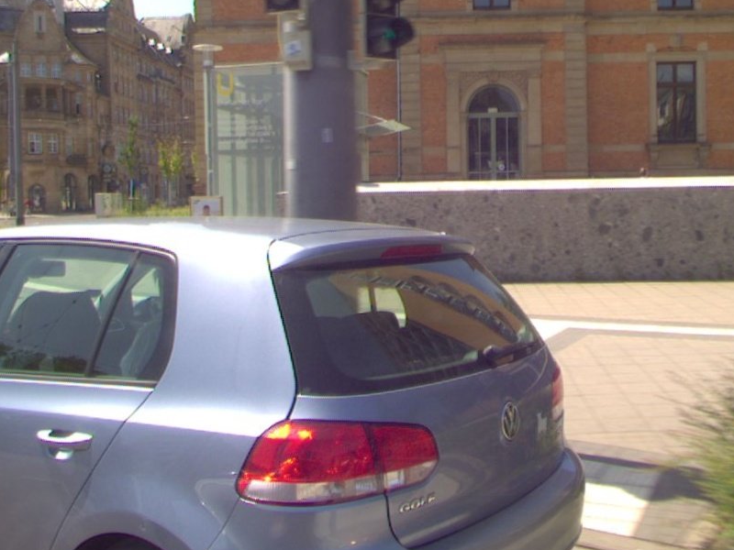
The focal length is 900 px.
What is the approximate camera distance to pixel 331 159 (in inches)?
223

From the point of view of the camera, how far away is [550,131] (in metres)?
28.8

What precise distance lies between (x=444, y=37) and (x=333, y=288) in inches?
1084

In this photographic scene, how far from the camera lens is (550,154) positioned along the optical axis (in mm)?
28857

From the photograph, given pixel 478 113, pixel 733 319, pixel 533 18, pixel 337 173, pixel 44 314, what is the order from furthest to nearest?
pixel 478 113, pixel 533 18, pixel 733 319, pixel 337 173, pixel 44 314

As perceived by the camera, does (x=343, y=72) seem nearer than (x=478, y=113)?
Yes

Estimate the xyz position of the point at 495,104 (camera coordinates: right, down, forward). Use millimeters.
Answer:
(5085, -6462, 34810)

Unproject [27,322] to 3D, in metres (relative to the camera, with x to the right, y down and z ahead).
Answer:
(-1.08, 0.14, 2.95)

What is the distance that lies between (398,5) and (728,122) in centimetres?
2649

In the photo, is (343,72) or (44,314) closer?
(44,314)

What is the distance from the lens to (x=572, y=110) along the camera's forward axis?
28649 millimetres

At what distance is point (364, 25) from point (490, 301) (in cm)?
272

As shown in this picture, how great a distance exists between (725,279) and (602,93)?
18.3 meters

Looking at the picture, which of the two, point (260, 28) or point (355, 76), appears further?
point (260, 28)

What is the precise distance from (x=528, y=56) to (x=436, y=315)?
87.2 ft

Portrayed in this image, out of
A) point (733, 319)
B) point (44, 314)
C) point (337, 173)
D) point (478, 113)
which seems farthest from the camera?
point (478, 113)

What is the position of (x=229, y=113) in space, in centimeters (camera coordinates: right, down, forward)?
(-326, -373, 2146)

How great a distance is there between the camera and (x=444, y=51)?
2871cm

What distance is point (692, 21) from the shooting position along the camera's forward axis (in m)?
28.6

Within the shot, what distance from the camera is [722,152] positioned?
29.1 metres

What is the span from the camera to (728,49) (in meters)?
28.8

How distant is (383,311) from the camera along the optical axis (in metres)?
2.75

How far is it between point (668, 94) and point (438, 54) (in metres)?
10.7
